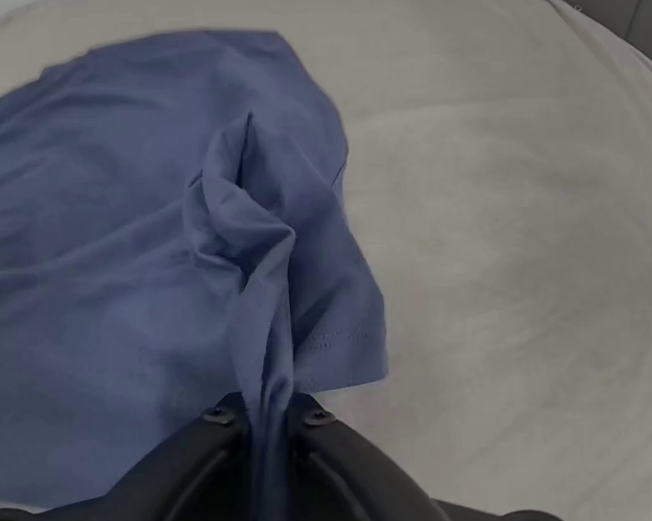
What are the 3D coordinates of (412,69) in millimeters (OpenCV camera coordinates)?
(76, -157, 265)

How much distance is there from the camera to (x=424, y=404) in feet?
0.468

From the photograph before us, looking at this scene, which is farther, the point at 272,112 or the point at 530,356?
the point at 272,112

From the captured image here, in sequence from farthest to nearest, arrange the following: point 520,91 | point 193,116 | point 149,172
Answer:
point 520,91 > point 193,116 > point 149,172

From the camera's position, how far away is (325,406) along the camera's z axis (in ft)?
0.449

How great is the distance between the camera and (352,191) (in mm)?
196

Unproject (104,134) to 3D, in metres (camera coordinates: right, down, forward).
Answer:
(-0.150, -0.087, 0.202)

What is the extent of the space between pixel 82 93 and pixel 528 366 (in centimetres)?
34.9

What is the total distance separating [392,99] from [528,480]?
0.807ft

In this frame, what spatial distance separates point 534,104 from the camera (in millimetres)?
251

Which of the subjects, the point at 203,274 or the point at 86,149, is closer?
the point at 203,274

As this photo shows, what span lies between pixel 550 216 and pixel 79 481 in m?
0.287

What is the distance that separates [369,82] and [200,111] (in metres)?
0.129

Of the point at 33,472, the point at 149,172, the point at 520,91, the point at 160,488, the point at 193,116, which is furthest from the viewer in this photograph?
the point at 520,91

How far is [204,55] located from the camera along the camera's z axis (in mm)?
241

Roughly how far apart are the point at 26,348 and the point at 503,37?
492 millimetres

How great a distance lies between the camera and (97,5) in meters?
0.405

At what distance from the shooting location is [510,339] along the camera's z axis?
158 mm

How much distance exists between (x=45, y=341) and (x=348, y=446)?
15.6cm

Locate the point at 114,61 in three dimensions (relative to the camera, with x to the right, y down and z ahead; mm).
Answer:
(-176, -173, 235)

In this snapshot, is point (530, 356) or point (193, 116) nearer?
point (530, 356)

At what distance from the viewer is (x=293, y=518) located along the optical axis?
78 millimetres

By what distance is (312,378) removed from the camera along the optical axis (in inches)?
5.16
